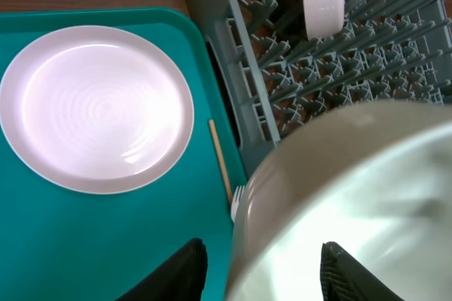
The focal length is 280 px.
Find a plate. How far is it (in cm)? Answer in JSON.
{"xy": [95, 102], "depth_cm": 31.1}
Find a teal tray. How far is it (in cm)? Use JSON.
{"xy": [80, 243], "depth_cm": 29.8}
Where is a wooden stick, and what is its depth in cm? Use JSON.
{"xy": [211, 122], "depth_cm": 37.1}
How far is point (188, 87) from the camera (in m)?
0.342
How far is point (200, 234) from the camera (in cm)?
35.6
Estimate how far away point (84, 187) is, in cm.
29.0
